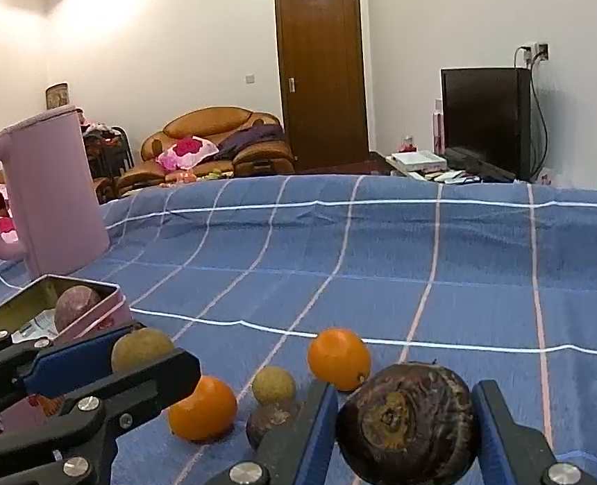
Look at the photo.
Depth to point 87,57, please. ~3969 mm
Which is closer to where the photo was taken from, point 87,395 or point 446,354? Point 87,395
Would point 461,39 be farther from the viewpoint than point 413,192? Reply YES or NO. YES
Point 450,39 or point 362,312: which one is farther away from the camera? Point 450,39
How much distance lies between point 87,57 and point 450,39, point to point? ~3770 mm
